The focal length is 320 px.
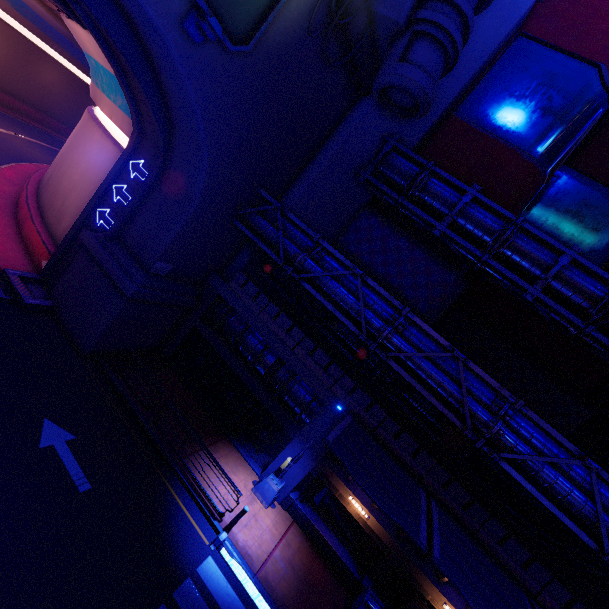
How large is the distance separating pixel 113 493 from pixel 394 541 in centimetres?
1087

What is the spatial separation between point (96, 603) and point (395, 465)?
9876 mm

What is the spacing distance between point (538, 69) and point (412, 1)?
9961 millimetres

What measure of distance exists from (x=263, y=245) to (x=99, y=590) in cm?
1276

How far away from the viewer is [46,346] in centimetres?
1349

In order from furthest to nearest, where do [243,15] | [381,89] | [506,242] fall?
1. [506,242]
2. [381,89]
3. [243,15]

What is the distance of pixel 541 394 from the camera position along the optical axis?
69.5 feet

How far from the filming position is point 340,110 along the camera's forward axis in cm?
1628

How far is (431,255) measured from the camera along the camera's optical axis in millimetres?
17100

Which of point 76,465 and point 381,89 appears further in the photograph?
point 381,89

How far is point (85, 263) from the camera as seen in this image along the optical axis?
1499cm

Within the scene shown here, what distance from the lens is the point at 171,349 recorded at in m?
17.9

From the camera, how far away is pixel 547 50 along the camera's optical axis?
1712cm

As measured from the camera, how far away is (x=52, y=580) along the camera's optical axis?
25.8ft

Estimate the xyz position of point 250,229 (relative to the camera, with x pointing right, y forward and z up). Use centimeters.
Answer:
(-292, 1739, 406)

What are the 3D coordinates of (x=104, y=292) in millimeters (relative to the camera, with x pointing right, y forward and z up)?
(-8918, 14385, 534)

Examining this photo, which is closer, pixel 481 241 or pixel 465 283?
pixel 481 241

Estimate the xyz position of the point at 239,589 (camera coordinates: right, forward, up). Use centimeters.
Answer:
(-217, 1073, -955)

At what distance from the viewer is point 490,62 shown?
17.8 meters

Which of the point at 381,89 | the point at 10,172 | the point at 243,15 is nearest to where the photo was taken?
the point at 243,15

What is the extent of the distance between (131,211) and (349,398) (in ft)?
42.8

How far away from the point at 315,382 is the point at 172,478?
6.89 m
